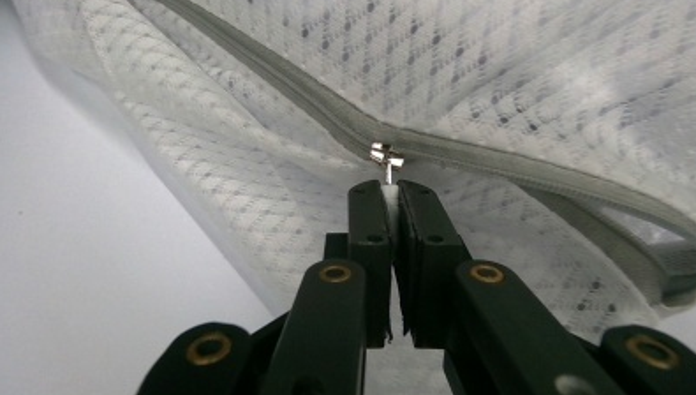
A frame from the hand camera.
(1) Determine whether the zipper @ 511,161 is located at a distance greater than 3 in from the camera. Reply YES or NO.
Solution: YES
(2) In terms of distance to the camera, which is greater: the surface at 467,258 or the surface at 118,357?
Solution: the surface at 118,357
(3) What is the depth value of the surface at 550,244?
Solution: 4.7 in
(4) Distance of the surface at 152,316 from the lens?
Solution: 5.1 in
